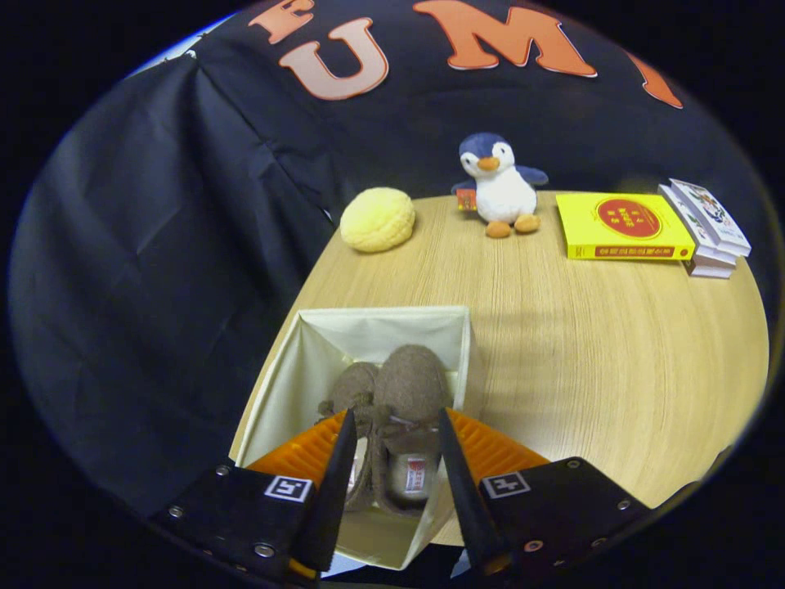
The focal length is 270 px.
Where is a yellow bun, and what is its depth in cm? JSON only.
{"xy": [376, 222], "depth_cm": 50.7}
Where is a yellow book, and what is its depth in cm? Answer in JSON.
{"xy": [609, 227], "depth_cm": 33.6}
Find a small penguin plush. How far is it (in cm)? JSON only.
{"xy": [500, 178], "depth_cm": 40.8}
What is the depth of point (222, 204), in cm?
70.9
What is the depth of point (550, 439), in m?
0.248
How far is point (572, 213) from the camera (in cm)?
39.6
